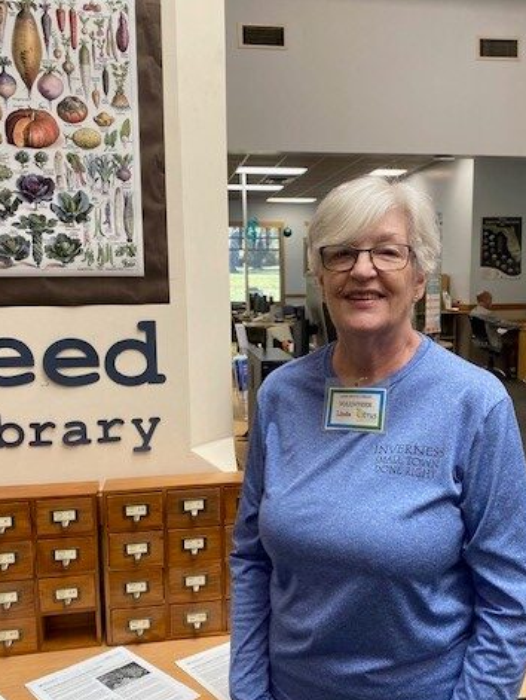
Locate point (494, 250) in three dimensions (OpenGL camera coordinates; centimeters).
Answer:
(347, 149, -1069)

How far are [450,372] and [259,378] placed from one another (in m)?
1.36

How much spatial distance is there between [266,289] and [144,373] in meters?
14.3

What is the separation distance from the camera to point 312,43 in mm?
6361

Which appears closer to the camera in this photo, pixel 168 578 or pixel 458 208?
pixel 168 578

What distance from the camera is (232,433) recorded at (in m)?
1.94

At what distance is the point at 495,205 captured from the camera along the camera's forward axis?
1057cm

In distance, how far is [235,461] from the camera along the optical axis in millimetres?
1885

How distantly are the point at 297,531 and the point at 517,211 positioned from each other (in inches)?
416

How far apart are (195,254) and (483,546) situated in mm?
1088

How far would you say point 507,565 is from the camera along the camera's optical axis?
98 cm

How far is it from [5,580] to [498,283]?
10149 millimetres

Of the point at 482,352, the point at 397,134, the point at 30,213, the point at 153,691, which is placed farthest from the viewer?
the point at 482,352

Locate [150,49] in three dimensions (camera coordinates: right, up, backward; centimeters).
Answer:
(-26, 71, -175)

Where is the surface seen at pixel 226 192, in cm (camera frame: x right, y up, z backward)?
(-9, 40, -187)

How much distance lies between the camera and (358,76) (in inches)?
254

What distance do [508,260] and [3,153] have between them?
10021 mm

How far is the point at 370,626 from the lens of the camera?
1018 millimetres

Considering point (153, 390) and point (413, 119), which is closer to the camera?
point (153, 390)

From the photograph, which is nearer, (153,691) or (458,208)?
(153,691)

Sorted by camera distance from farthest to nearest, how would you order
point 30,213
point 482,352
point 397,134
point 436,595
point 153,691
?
1. point 482,352
2. point 397,134
3. point 30,213
4. point 153,691
5. point 436,595

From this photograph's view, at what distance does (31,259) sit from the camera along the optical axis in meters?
1.74

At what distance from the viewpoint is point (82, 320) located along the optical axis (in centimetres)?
178
